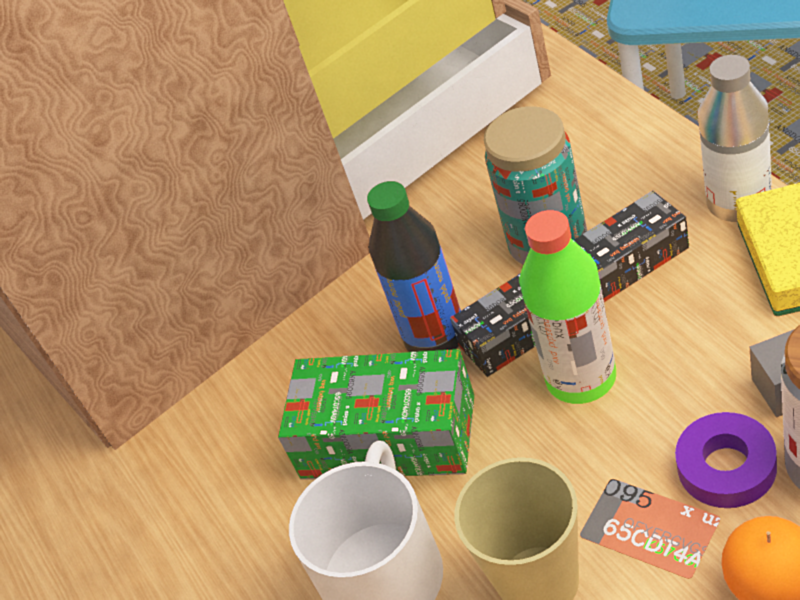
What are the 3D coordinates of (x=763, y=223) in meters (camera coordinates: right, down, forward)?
(0.292, -0.061, 1.039)

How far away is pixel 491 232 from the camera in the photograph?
3.782ft

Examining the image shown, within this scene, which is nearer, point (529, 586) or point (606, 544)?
point (529, 586)

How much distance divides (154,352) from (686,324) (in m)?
0.433

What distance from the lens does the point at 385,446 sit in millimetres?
948

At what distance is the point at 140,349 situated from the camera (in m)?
1.054

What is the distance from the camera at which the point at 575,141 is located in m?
1.205

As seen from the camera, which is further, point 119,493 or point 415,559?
point 119,493

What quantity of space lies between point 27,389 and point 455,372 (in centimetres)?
42.1

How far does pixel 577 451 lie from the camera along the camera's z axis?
977 mm

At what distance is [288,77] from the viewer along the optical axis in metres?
1.015

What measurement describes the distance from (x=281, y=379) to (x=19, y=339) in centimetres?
22.9

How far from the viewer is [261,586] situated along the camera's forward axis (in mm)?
966

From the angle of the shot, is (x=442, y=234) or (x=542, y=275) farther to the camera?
(x=442, y=234)

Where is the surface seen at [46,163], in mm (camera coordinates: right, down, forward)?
(-250, -97, 914)

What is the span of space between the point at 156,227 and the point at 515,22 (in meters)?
0.415

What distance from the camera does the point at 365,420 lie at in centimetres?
96.9
